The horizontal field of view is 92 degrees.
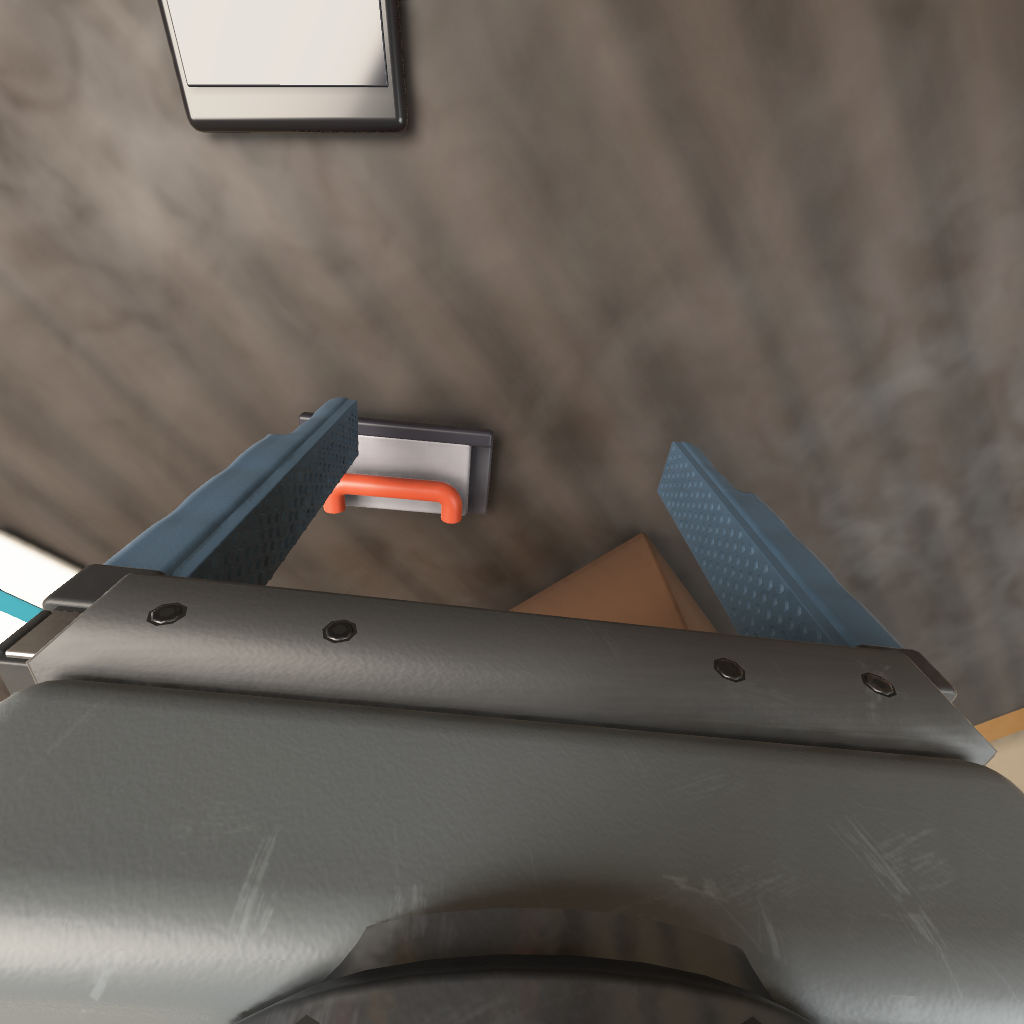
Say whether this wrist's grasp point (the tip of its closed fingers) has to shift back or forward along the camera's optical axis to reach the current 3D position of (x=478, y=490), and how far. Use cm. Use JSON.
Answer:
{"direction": "forward", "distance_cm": 4.5}

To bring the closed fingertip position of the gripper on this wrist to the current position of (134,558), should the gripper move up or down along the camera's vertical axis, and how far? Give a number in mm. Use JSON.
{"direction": "down", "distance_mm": 36}

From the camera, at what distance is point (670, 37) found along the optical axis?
0.172 m

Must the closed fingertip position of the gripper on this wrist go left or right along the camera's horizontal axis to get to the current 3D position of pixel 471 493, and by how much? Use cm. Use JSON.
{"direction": "left", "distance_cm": 2.2}

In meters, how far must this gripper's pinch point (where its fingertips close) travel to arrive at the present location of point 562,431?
0.045

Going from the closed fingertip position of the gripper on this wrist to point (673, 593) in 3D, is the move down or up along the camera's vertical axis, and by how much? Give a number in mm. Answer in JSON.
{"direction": "down", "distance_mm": 64}

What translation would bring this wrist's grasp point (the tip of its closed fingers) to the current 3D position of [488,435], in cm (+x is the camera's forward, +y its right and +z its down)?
(2.3, -1.2, -0.9)

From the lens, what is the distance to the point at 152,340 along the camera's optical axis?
0.222 m

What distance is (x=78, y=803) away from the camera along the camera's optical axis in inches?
1.84

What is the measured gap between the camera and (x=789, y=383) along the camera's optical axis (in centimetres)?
23.1

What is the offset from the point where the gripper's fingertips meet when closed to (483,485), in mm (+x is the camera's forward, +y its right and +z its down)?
(43, -15, 13)

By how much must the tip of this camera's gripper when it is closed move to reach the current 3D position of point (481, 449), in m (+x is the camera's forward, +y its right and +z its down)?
(0.034, -0.016, -0.004)

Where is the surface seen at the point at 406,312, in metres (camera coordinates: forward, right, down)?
(0.216, -0.046, -0.087)

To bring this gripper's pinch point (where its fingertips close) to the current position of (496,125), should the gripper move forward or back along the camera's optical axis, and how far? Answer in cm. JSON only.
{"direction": "back", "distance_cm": 2.2}

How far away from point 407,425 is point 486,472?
4.5cm

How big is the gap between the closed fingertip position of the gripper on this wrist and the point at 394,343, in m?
0.074

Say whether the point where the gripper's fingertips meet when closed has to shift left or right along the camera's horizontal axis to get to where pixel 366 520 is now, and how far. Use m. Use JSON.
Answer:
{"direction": "left", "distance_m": 0.080}

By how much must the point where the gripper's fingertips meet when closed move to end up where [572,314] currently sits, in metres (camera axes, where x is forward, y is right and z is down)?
(0.010, 0.025, -0.060)
